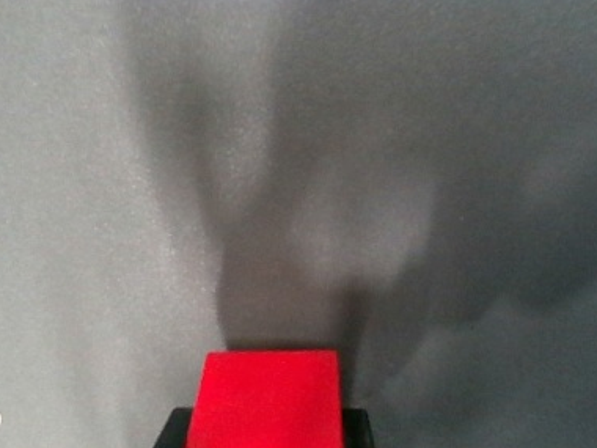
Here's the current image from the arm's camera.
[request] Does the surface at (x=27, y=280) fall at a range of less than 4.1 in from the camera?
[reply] No
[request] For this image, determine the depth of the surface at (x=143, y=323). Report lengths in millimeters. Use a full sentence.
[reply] The estimated depth of the surface at (x=143, y=323) from the camera is 170 mm.
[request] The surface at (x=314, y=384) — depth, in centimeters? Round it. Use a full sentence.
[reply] In this image, the depth of the surface at (x=314, y=384) is roughly 15 cm.
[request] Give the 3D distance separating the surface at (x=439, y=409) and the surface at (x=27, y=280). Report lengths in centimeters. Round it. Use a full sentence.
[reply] The straight-line distance between the surface at (x=439, y=409) and the surface at (x=27, y=280) is 12 cm.
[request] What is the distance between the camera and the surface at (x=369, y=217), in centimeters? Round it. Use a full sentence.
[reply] The surface at (x=369, y=217) is at a depth of 15 cm.
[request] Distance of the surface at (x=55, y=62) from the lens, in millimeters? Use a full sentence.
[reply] The surface at (x=55, y=62) appears at a camera distance of 136 mm.
